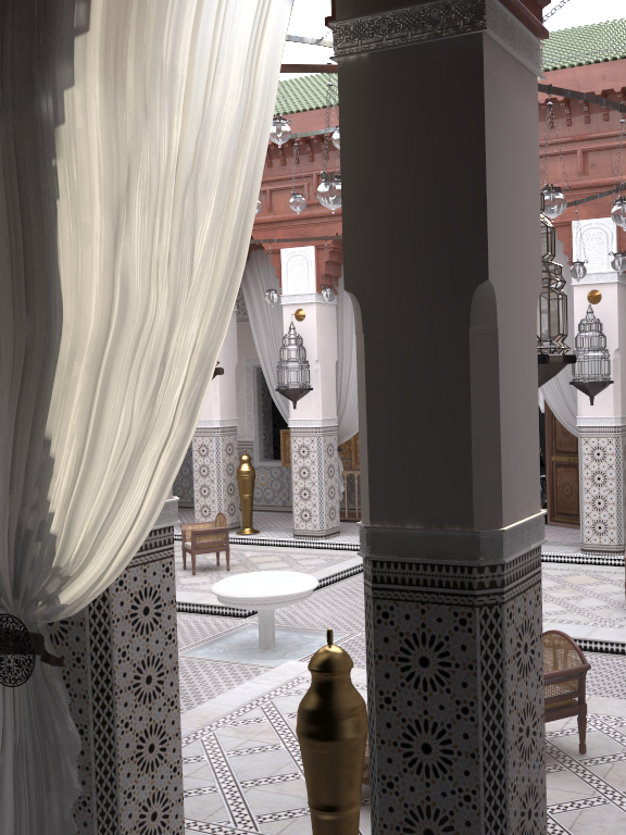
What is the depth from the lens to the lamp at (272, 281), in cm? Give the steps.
Edge pixels: (272, 239), (272, 305)
True size across the line of sight: about 35.9 cm
Size in pixels = 305 - 239 = 66 px
Focal length: about 960 px
Depth = focal length * true size / size in pixels = 960 * 35.9 / 66 = 522.2 cm
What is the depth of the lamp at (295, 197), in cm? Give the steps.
Edge pixels: (295, 138), (295, 213)
True size across the line of sight: about 34.7 cm
Size in pixels = 213 - 138 = 75 px
Depth = focal length * true size / size in pixels = 960 * 34.7 / 75 = 444.2 cm
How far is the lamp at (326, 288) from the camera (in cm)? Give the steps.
Edge pixels: (325, 241), (335, 296)
True size across the line of sight: about 30.6 cm
Size in pixels = sqrt((335 - 325)^2 + (296 - 241)^2) = 56 px
Depth = focal length * true size / size in pixels = 960 * 30.6 / 56 = 524.6 cm
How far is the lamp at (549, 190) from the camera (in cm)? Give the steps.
Edge pixels: (551, 100), (550, 221)
True size across the line of sight: about 32.8 cm
Size in pixels = sqrt((551 - 550)^2 + (221 - 100)^2) = 121 px
Depth = focal length * true size / size in pixels = 960 * 32.8 / 121 = 260.2 cm
